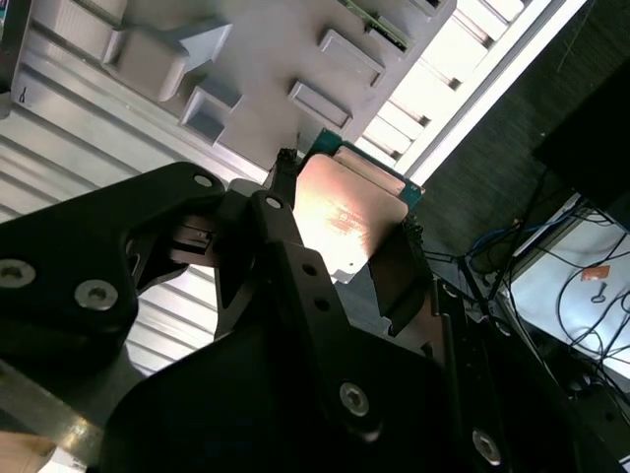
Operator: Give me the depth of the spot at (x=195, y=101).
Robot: around 31.1 centimetres
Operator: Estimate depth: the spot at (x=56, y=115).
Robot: around 36.2 centimetres
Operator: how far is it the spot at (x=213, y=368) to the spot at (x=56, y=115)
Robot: around 39.5 centimetres
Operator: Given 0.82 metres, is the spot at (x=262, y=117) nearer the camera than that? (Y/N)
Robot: Y
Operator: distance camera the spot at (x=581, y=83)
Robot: around 111.8 centimetres
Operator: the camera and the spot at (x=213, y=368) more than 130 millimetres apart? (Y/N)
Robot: N
